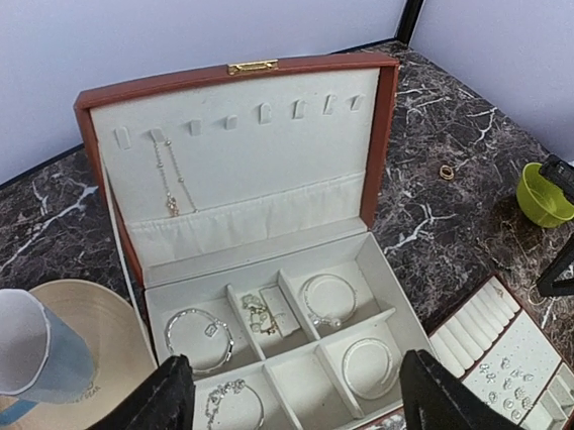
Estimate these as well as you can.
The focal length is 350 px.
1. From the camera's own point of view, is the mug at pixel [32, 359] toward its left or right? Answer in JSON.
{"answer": "left"}
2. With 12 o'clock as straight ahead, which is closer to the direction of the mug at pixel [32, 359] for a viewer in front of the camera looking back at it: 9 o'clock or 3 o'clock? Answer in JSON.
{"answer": "3 o'clock"}
